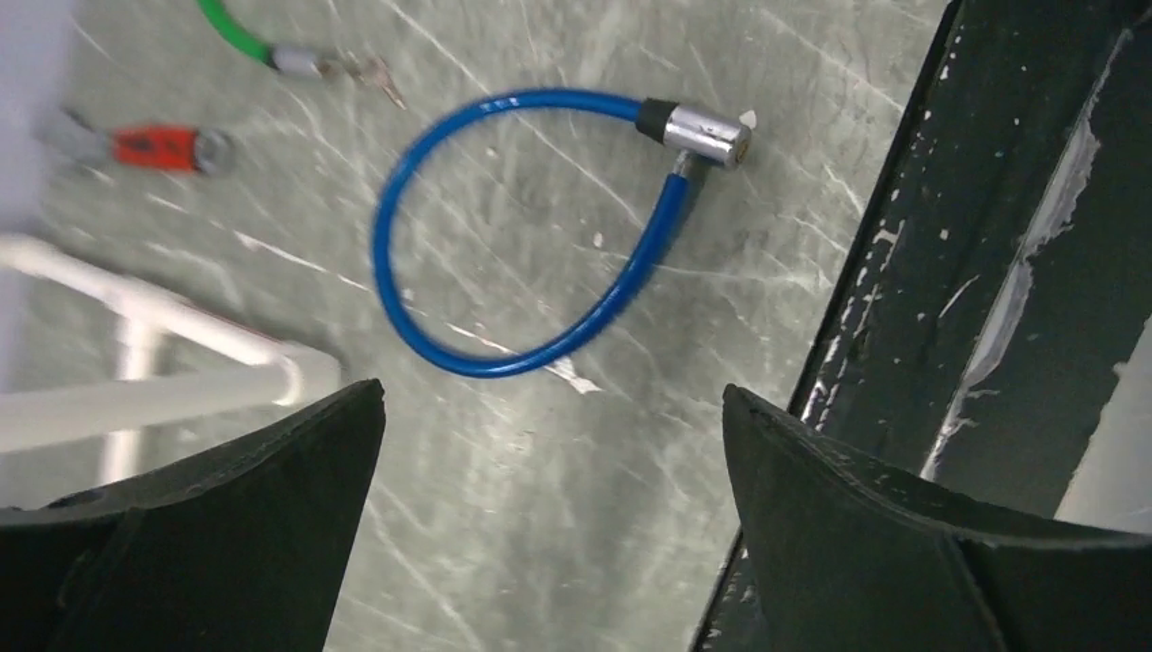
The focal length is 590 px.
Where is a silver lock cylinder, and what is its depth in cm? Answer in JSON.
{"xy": [682, 125], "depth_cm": 30.7}
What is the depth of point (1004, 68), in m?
0.273
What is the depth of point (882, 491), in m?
0.083
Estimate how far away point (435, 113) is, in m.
0.393
